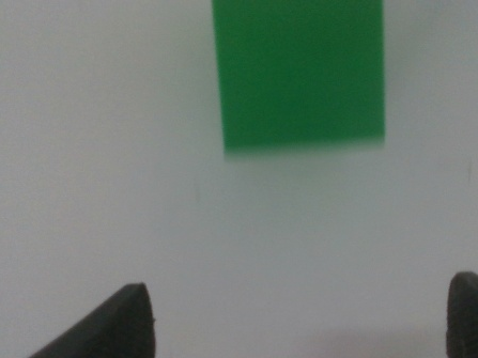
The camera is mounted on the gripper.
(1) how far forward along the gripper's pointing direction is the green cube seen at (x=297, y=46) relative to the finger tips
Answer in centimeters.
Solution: 5.9
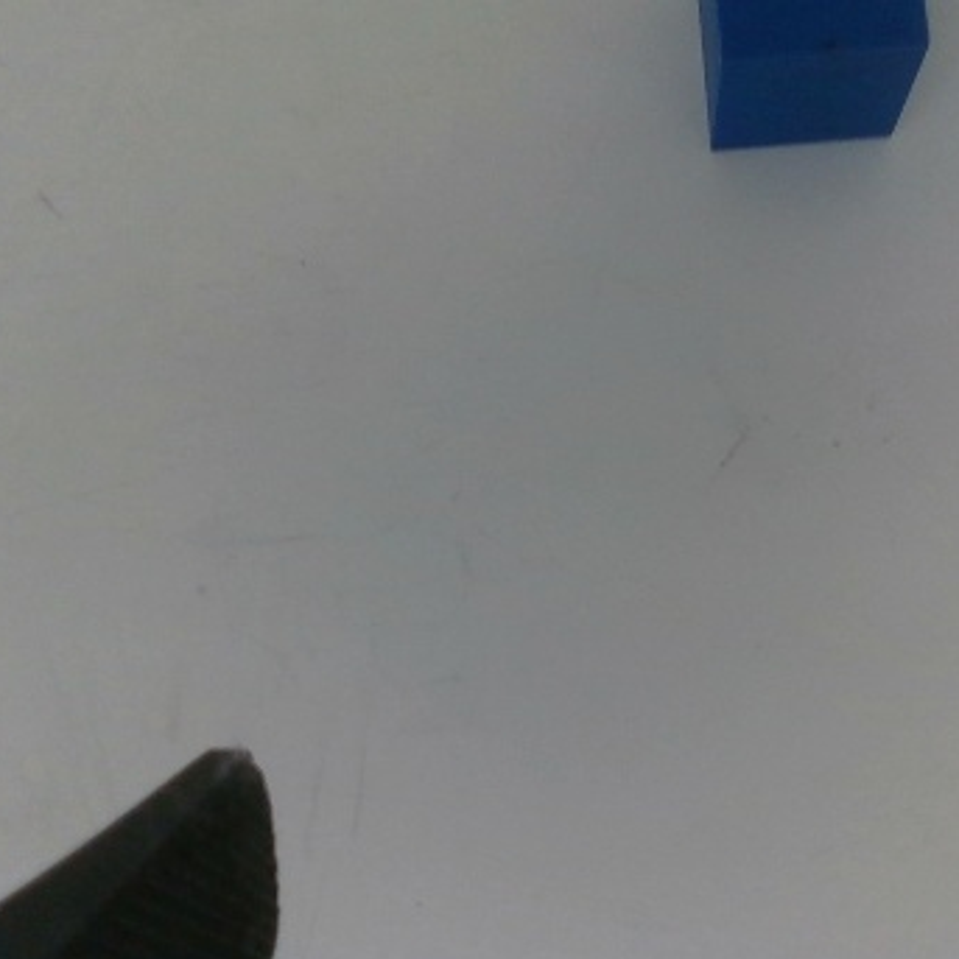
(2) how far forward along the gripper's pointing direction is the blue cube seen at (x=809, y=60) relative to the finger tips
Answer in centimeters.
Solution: 22.9
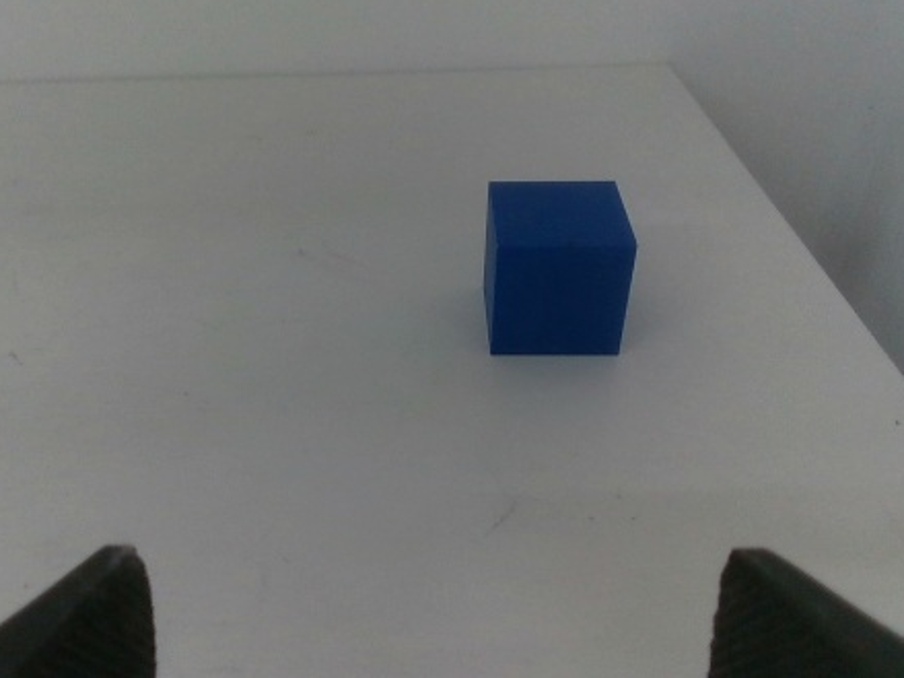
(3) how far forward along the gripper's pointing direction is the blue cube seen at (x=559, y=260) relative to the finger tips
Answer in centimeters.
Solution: 23.5
